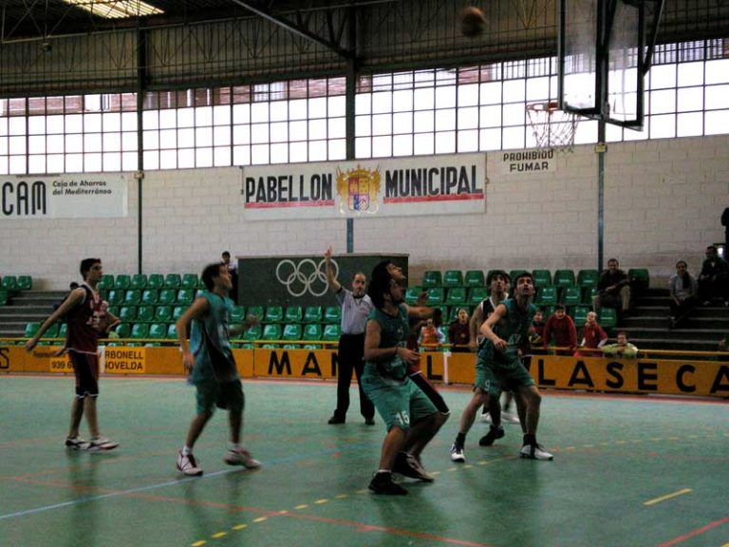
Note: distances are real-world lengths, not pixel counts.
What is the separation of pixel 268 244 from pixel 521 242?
743cm

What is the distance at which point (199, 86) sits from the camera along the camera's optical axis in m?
29.7

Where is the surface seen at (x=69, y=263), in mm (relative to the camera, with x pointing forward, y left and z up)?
(30406, 9083, 307)

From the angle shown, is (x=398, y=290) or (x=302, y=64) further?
(x=302, y=64)

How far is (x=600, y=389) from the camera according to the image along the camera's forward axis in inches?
713

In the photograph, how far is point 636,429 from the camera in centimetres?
1266

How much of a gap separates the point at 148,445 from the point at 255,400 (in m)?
5.62

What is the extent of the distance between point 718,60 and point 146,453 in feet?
61.0

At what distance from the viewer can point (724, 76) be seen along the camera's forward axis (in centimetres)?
2369

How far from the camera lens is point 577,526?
23.0 feet

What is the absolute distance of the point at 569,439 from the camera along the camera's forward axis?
11672 mm

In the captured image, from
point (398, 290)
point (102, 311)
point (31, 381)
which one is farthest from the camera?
point (31, 381)

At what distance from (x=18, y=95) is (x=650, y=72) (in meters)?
19.2

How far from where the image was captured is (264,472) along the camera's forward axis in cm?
927

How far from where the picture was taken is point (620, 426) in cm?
1294

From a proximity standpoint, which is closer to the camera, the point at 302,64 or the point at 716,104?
the point at 716,104

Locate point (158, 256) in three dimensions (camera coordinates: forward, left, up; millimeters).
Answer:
(29672, 6180, 500)

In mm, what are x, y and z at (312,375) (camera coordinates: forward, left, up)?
(21047, 1104, -2177)

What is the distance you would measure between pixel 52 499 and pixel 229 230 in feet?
69.9

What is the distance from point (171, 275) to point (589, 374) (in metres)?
14.4

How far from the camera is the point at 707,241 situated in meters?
23.7

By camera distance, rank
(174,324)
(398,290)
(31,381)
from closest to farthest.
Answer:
1. (398,290)
2. (31,381)
3. (174,324)
